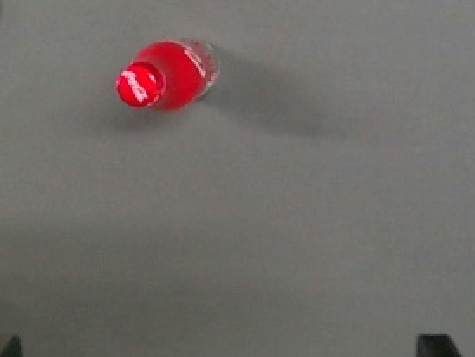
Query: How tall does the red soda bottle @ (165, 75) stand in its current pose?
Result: 19.1 cm
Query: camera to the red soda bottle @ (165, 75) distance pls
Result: 44.8 cm
